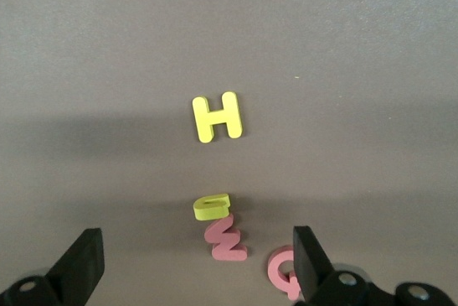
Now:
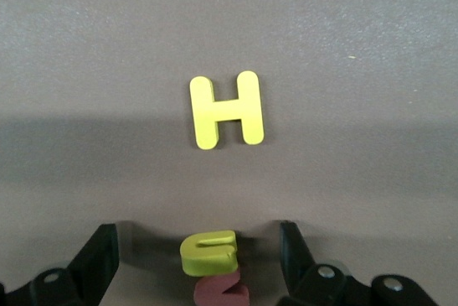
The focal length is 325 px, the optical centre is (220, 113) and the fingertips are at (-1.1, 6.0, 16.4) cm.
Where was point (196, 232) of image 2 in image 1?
[202, 194]
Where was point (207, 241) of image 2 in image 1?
[210, 200]
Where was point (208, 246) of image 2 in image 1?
[210, 203]
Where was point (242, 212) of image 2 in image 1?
[232, 180]
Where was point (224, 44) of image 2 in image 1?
[213, 73]
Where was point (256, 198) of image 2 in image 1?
[240, 171]
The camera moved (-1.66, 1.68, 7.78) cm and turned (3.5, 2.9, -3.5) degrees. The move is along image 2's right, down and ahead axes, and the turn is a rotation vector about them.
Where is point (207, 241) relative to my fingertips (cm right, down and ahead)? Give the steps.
In image 1: (210, 200)
Lens distortion: small
Corrected for the turn = (210, 200) rotated by (-3.5, -2.9, 3.5) degrees = (187, 221)
Parallax in x = 187 - 207 = -20 px
Pixels from centre = 187 - 220 = -33 px
Depth = (focal length · move right - pixels from centre · move ahead) / parallax = (325 · (-1.66) - (-33) · 7.78) / (-20) = (-539.5 - (-256.74)) / (-20) = -282.76 / (-20) = 14.1 cm
Right of the camera = (x - centre x) · depth / focal length = (207 - 220) · 14.1 / 325 = -0.6 cm
Down from the camera = (y - centre y) · depth / focal length = (241 - 113) · 14.1 / 325 = 5.6 cm
From the fingertips = (right, down, depth) - fingertips = (-0.6, 5.6, 14.1) - (-1.1, 6.0, 16.4) = (0.5, -0.4, -2.3) cm
Between the fingers? yes
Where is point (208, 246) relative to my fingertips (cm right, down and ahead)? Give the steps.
In image 1: (210, 203)
Lens distortion: small
Corrected for the turn = (210, 203) rotated by (-3.5, -2.9, 3.5) degrees = (187, 224)
Parallax in y = 224 - 246 = -22 px
Pixels from centre = 224 - 113 = 111 px
Depth = (focal length · move down - pixels from centre · move ahead) / parallax = (325 · 1.68 - 111 · 7.78) / (-22) = (546 - 863.58) / (-22) = -317.58 / (-22) = 14.4 cm
Right of the camera = (x - centre x) · depth / focal length = (208 - 220) · 14.4 / 325 = -0.5 cm
Down from the camera = (y - centre y) · depth / focal length = (246 - 113) · 14.4 / 325 = 5.9 cm
From the fingertips = (right, down, depth) - fingertips = (-0.5, 5.9, 14.4) - (-1.1, 6.0, 16.4) = (0.6, -0.1, -2.0) cm
Between the fingers? yes
